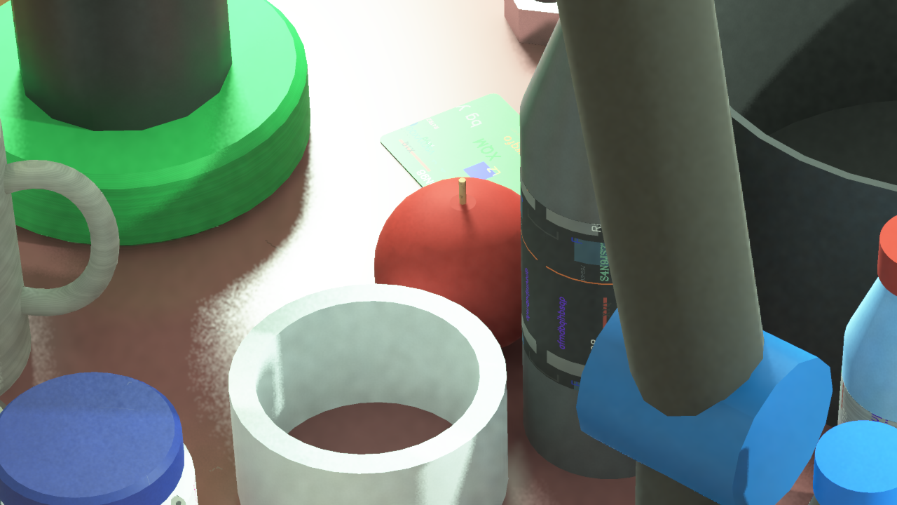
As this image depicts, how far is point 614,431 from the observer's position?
1.04 meters

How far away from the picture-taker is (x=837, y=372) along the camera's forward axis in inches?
46.48

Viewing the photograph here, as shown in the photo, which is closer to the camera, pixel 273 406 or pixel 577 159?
pixel 577 159

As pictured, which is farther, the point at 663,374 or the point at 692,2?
the point at 663,374

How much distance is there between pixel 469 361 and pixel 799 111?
21.6 centimetres

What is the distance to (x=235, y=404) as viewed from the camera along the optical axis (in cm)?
114.5

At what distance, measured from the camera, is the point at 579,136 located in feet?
3.58

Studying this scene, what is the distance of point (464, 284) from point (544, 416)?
0.180 feet

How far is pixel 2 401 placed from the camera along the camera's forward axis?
3.998ft

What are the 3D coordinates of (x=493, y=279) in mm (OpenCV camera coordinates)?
(16, 9, 1192)

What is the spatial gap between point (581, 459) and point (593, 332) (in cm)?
6.0

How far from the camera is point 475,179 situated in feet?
4.00

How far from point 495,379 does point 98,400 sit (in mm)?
163

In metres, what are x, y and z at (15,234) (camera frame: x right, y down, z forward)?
(-0.153, -0.006, 1.204)

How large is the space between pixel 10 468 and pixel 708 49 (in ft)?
0.84

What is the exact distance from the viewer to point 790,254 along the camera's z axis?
3.804 ft

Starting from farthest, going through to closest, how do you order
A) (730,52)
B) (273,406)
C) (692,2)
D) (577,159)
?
(730,52), (273,406), (577,159), (692,2)

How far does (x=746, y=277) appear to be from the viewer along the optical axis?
0.99 meters

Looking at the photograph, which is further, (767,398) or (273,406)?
(273,406)

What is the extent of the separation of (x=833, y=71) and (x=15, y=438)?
417 mm

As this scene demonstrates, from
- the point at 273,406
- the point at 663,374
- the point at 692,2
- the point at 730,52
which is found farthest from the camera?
the point at 730,52

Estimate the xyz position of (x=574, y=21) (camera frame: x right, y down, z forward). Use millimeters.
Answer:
(33, -61, 899)

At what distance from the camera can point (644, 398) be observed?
1.03 m
